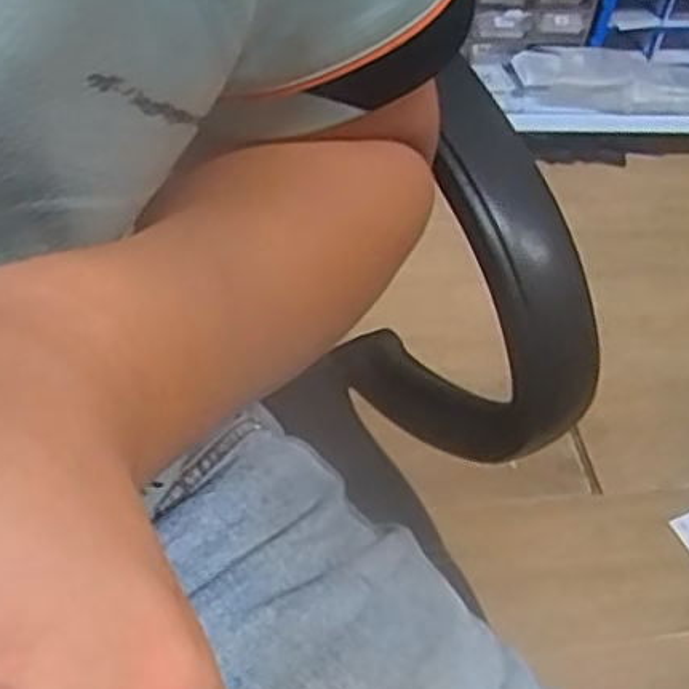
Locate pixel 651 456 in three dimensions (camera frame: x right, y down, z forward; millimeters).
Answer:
(402, 146, 1222)

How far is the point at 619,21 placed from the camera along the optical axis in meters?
1.595

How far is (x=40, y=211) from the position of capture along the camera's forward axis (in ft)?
0.807

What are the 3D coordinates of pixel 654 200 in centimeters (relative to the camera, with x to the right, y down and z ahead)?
(52.5, -24.3, 156.8)

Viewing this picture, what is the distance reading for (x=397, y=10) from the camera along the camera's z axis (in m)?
0.296

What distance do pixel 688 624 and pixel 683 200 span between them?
2.612ft

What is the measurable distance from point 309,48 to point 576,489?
0.973 meters

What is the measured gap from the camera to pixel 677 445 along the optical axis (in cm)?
123.6

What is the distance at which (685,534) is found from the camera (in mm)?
1141

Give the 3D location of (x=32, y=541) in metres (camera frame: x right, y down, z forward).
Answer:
(-0.037, 0.024, 0.117)

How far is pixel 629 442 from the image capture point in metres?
1.239

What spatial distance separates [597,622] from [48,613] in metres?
1.054

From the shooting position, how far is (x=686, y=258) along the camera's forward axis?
4.990ft

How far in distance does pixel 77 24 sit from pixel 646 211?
145.5cm

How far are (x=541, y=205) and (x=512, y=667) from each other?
23.2 cm

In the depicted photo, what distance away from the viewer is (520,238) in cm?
48.4

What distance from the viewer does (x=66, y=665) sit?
0.106 m
